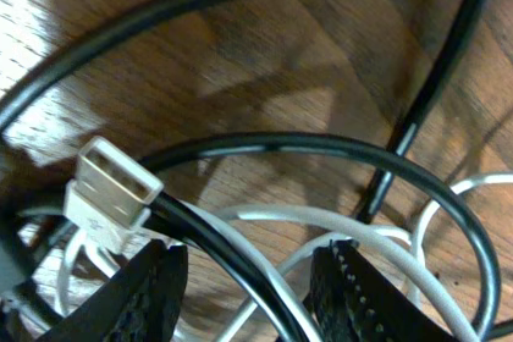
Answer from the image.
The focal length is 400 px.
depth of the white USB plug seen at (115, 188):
8 cm.
